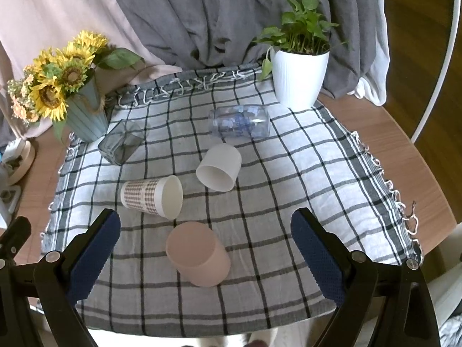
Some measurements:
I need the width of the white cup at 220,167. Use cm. 6.3
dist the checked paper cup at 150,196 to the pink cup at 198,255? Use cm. 14.3
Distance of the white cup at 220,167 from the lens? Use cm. 34.3
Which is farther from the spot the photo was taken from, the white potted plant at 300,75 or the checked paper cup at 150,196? white potted plant
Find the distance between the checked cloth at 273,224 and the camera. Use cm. 32.5
